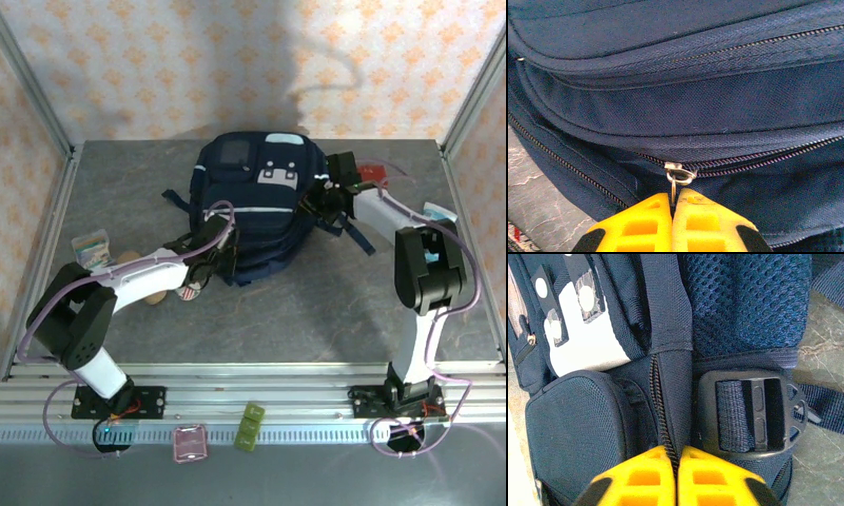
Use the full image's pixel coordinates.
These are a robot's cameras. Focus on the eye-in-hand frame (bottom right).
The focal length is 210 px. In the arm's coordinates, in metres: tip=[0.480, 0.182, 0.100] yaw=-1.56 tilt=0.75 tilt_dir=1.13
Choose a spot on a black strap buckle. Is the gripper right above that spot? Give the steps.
Black strap buckle: pixel (755, 411)
Going straight down, the gripper lands at: (679, 455)
Error right in the image ≈ 0.027 m
Error up in the image ≈ 0.023 m
Image right, in the arm's axes = (cos(yaw), sin(yaw)) = (cos(-1.56), sin(-1.56)) = (0.011, -1.000)
Image up, in the arm's axes = (-sin(yaw), cos(yaw)) = (1.000, 0.011)
Move = error right · image right + error up · image up = 0.027 · (0.011, -1.000) + 0.023 · (1.000, 0.011) = (0.023, -0.027) m
New position = tip + move = (0.480, 0.182) + (0.023, -0.027) = (0.503, 0.155) m
Length of the move = √(0.023² + (-0.027)²) = 0.035 m
Lined up (within 0.02 m)? 0.035 ≥ 0.02, so no
